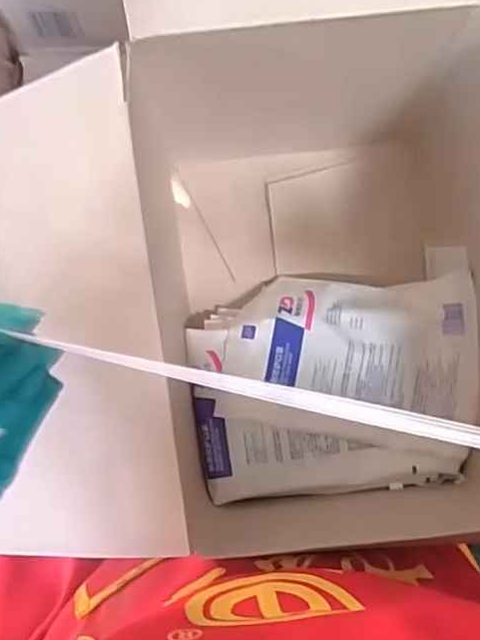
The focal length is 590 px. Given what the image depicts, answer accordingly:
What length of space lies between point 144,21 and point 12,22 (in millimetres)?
523

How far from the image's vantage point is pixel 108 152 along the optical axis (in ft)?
1.050

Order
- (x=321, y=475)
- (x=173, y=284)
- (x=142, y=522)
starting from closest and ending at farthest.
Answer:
(x=142, y=522)
(x=321, y=475)
(x=173, y=284)

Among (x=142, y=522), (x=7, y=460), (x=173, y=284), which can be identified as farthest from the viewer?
(x=173, y=284)

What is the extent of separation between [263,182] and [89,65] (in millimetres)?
196

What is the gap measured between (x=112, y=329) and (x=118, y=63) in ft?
0.419

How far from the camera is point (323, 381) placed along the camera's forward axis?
1.412 ft

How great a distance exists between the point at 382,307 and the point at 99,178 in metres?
0.229

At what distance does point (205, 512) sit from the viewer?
1.332 ft

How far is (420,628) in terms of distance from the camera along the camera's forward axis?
18.6cm

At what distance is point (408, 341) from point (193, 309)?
0.568 ft

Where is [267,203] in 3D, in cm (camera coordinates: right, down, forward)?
(2.3, -8.7, 49.7)

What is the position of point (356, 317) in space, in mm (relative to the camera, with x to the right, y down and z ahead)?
(89, 1, 449)

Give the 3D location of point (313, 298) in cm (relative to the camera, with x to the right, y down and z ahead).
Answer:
(5.7, -1.3, 45.9)

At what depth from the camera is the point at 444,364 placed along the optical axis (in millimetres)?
426

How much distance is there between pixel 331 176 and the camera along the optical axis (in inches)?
19.27

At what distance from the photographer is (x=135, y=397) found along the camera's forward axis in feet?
1.022

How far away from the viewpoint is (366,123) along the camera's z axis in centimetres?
46.7

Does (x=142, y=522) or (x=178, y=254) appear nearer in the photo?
(x=142, y=522)

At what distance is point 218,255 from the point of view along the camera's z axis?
497 mm

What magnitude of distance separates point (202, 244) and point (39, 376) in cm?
28.5

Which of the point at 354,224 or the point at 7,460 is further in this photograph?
the point at 354,224
